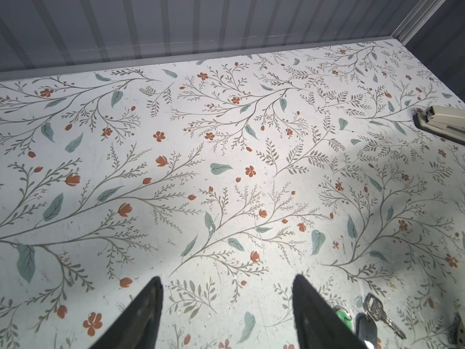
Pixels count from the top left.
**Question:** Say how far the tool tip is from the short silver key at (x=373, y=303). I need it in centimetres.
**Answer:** 25.0 centimetres

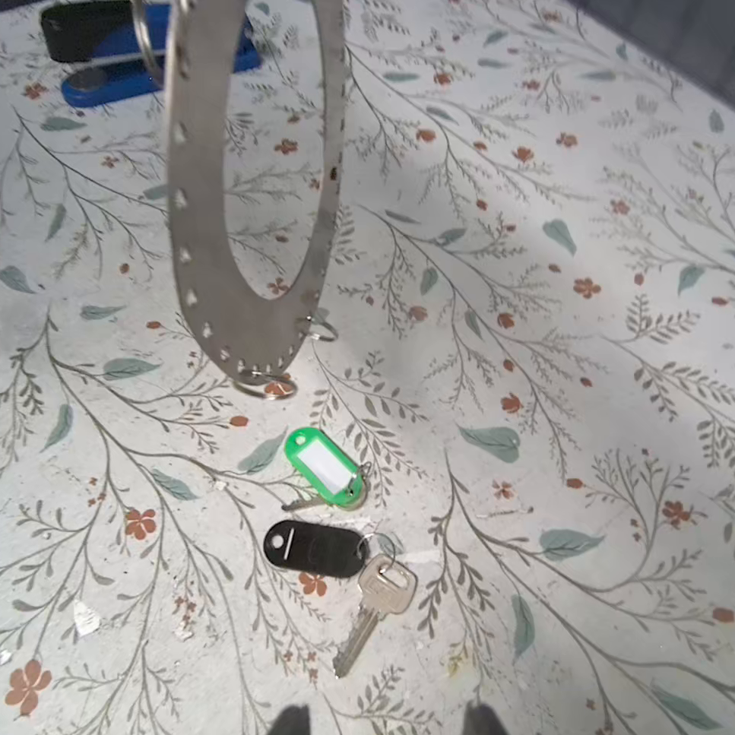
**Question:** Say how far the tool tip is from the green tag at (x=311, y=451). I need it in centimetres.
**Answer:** 17.9 centimetres

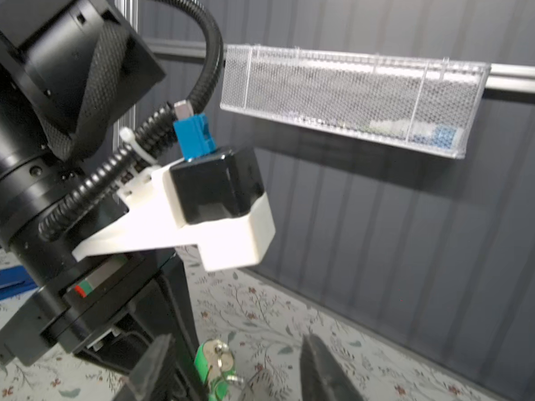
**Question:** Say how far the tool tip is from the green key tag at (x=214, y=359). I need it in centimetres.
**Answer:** 8.6 centimetres

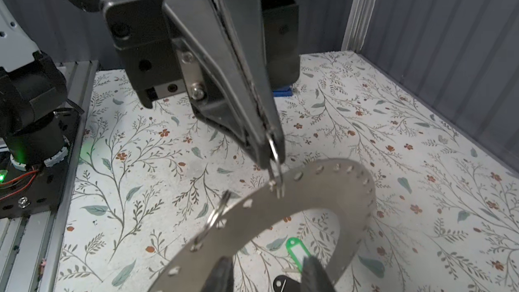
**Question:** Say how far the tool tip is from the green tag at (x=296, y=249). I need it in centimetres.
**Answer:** 27.8 centimetres

